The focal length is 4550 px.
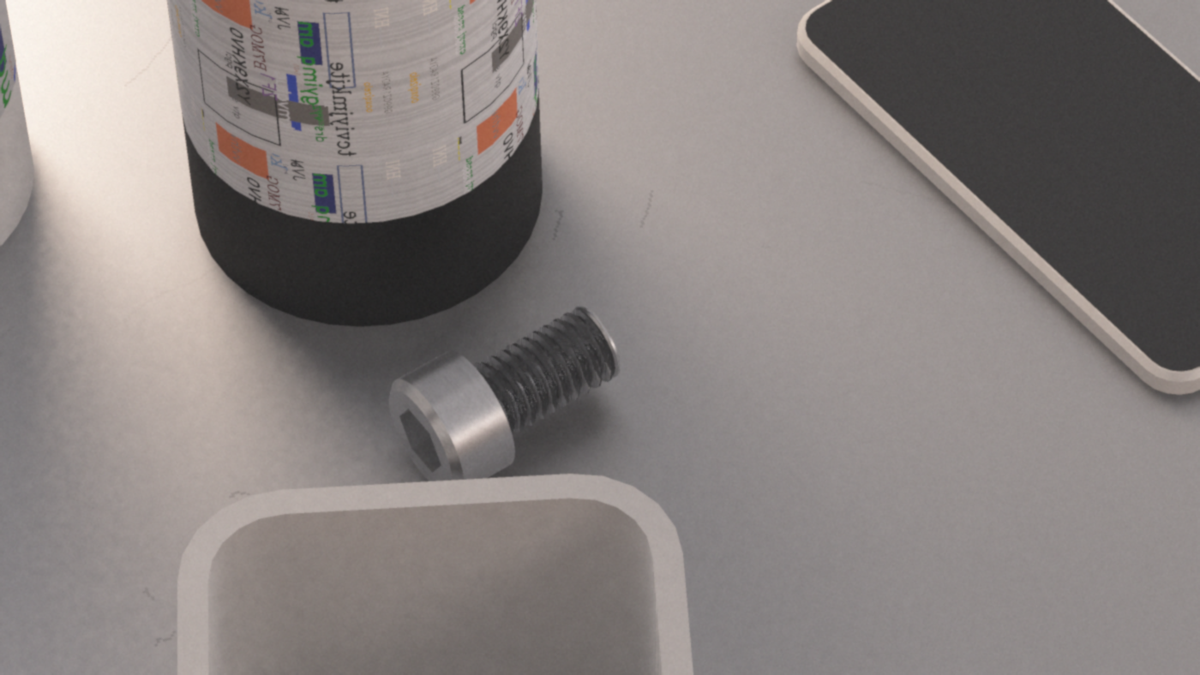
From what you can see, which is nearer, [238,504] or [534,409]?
[238,504]

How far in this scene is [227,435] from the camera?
1101mm

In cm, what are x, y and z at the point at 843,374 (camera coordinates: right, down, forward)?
(5.9, 0.9, 111.0)

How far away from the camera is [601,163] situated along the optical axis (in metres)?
1.153

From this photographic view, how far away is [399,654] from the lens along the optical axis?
1023mm

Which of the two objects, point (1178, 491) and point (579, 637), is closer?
point (579, 637)

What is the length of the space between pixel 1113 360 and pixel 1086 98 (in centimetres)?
7.8

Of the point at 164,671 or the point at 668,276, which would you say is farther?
the point at 668,276

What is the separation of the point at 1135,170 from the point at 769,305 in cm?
9.9

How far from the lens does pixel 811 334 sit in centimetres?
111.8

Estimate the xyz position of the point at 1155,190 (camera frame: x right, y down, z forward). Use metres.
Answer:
(0.138, -0.037, 1.134)

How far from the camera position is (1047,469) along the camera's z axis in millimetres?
1091

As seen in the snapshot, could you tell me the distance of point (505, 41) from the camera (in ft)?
3.509

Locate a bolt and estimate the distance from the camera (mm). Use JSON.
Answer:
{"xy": [497, 396], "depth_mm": 1078}

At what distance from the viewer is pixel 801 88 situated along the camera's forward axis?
1.168 m

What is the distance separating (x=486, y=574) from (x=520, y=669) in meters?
0.038

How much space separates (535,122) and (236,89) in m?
0.086

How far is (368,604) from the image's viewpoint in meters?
1.006
